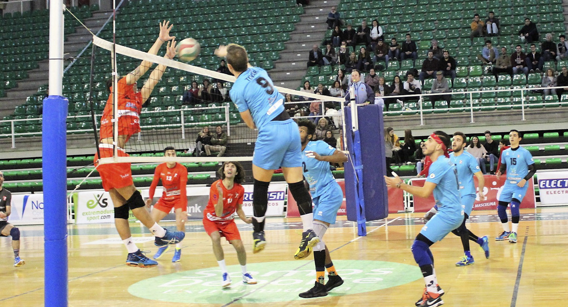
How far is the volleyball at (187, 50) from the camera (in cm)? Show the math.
Endpoints: (188, 37), (188, 62)
Real size ≈ 27.3 cm
Size in pixels = 62 − 37 = 25 px
Focal length ≈ 590 px
Distance = focal length × real size / size in pixels = 590 × 27.3 / 25 = 644.3 cm
